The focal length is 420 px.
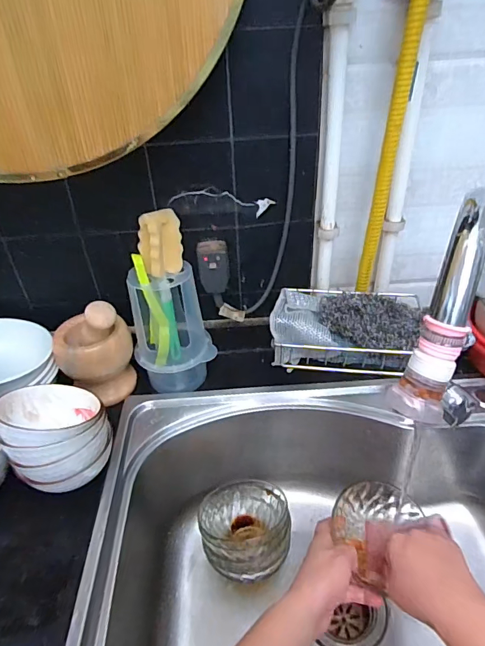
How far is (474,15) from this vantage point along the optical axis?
1.517ft

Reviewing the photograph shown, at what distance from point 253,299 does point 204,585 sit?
40.8cm

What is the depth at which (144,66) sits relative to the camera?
1.287 feet

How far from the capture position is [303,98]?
503 millimetres

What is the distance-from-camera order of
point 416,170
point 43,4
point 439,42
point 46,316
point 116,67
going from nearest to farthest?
point 43,4, point 116,67, point 439,42, point 416,170, point 46,316

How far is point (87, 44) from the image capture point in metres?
0.370

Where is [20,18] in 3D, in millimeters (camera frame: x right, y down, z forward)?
(-182, -249, 347)

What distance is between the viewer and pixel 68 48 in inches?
14.45

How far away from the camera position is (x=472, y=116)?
20.71 inches

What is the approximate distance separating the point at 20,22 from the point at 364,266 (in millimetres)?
448

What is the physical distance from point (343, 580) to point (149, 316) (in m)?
0.374

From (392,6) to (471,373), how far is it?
0.491 metres

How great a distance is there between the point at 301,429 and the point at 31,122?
0.554m

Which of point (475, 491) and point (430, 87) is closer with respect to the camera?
point (430, 87)

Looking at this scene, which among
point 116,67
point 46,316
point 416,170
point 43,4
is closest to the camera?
point 43,4

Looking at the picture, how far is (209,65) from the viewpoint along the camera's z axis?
1.337 feet

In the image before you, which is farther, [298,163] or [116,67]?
[298,163]

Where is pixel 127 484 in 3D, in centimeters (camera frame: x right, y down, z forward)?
(-14.1, 20.0, 52.4)

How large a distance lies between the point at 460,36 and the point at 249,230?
0.325 meters

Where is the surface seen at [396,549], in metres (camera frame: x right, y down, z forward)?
(0.150, 0.221, 0.413)

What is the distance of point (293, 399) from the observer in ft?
2.068

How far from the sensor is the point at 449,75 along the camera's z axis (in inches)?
19.61
